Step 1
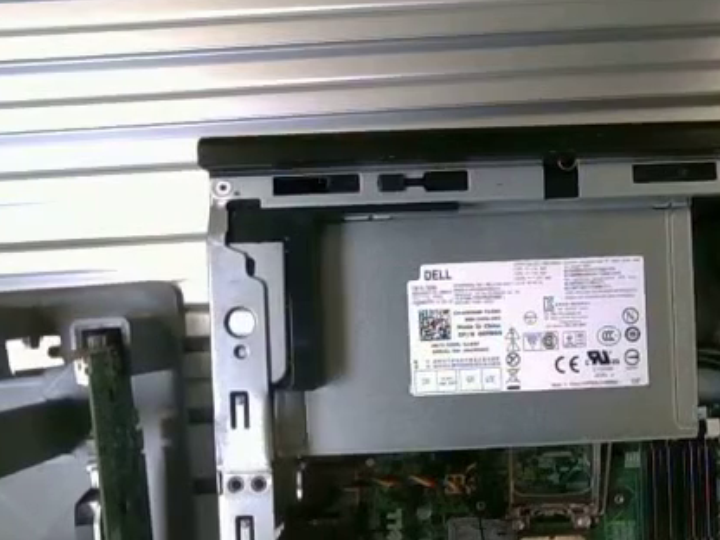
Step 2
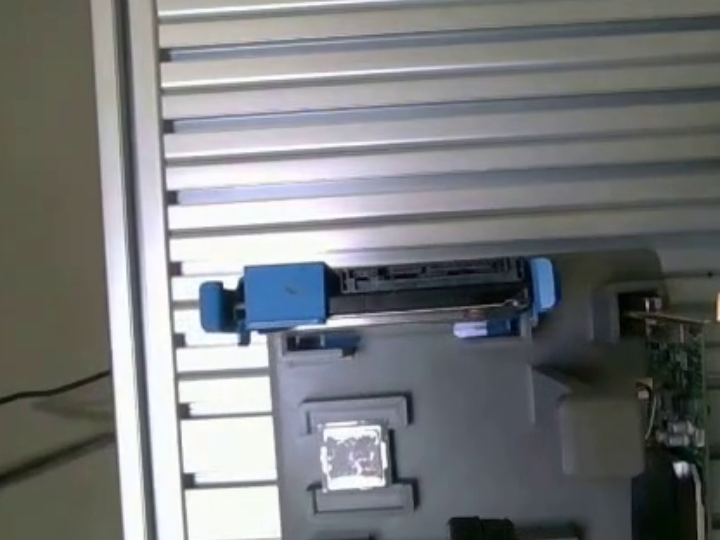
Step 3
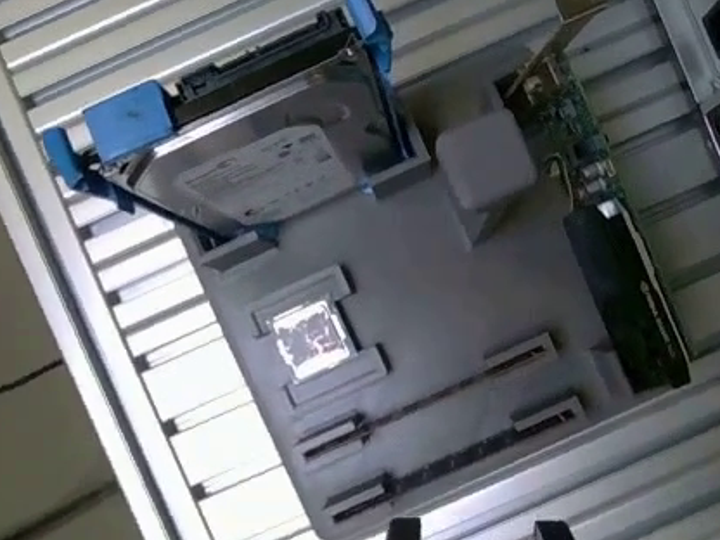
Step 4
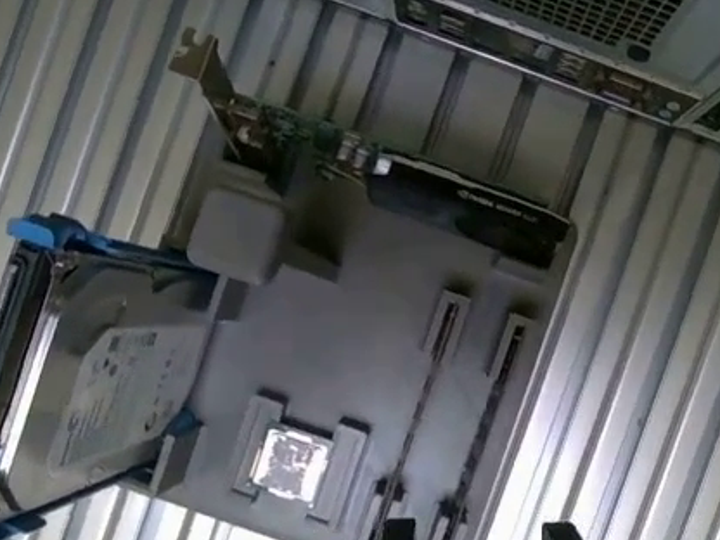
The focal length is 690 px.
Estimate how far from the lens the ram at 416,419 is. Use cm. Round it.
About 36 cm.
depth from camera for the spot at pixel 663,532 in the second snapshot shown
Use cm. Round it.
About 29 cm.
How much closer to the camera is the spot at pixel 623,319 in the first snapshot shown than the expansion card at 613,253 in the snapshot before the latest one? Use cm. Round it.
8 cm.
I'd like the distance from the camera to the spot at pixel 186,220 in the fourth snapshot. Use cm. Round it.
About 39 cm.
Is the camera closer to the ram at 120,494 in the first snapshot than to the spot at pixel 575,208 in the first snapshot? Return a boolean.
False
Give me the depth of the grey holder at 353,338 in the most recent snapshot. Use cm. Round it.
About 37 cm.
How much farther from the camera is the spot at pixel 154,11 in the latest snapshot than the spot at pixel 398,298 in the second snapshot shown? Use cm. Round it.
18 cm.
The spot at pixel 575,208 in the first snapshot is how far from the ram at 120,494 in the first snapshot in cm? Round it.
About 24 cm.
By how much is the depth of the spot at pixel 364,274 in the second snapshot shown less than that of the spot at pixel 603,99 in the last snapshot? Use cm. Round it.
13 cm.
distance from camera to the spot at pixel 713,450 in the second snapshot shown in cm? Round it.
About 35 cm.
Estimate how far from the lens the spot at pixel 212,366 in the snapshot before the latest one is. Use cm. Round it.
About 39 cm.
